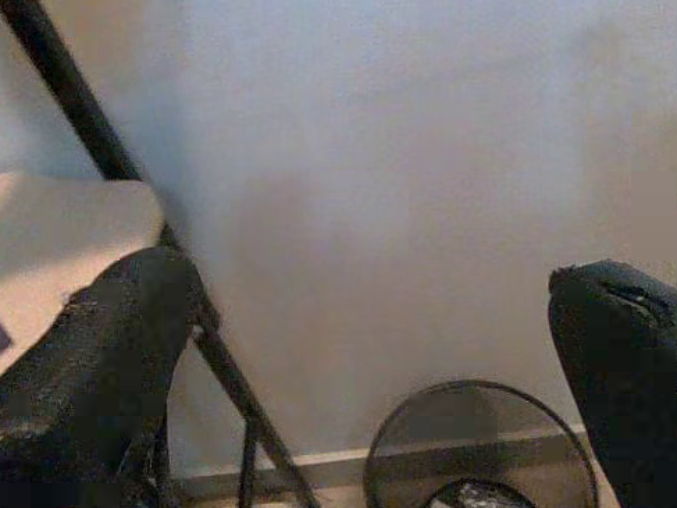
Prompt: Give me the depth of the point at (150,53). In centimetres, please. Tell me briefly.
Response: From the viewpoint of this photo, the point at (150,53) is 46.1 cm away.

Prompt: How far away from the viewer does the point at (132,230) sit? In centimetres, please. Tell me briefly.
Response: From the lens, the point at (132,230) is about 43.7 cm away.

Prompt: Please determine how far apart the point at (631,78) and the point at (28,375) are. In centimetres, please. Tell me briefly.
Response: The straight-line distance between the point at (631,78) and the point at (28,375) is 53.9 cm.

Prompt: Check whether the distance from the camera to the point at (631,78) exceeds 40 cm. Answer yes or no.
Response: yes

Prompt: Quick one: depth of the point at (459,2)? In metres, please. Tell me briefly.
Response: The distance from the camera to the point at (459,2) is 0.441 m.

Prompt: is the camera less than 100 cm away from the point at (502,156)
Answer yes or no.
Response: yes

